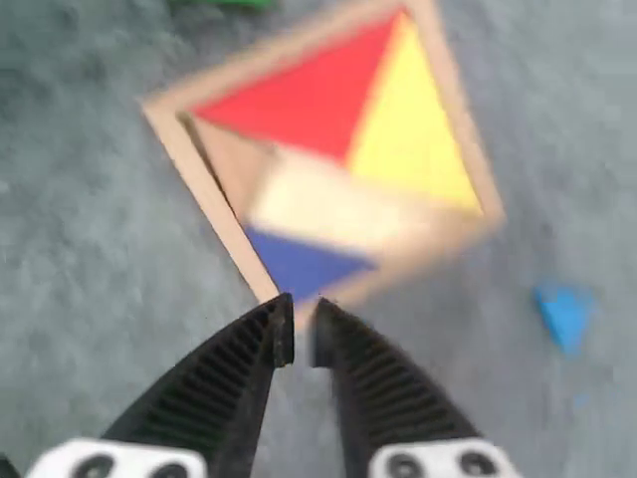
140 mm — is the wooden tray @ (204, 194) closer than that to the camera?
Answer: no
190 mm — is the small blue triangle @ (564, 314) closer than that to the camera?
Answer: no
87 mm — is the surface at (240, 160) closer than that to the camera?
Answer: no
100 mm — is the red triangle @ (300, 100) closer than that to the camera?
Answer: no
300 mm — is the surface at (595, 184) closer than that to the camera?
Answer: yes
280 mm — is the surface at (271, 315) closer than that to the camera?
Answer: yes
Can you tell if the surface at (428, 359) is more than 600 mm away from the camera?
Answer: no
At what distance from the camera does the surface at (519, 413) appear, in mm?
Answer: 262 mm
